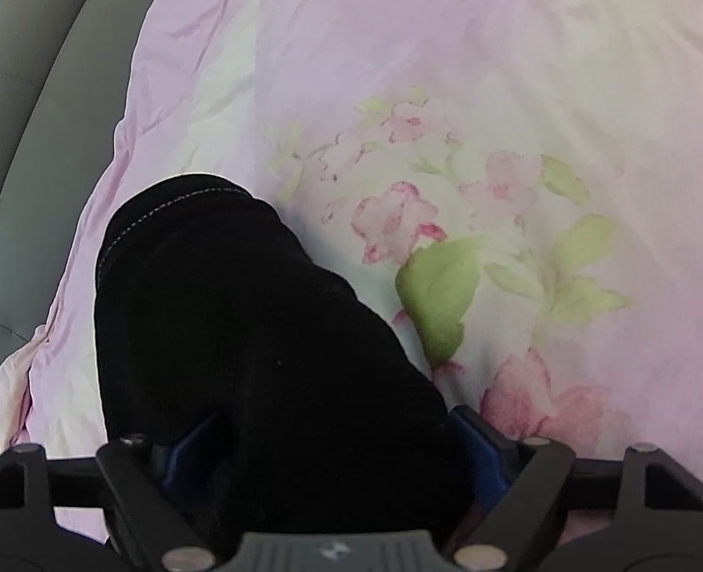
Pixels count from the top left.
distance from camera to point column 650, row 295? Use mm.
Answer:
120 millimeters
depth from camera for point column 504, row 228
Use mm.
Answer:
164 millimeters
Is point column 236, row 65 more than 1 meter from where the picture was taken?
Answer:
nope
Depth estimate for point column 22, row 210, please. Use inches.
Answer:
41.2 inches
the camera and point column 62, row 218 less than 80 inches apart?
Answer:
yep
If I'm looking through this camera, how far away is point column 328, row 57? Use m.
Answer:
0.290 meters
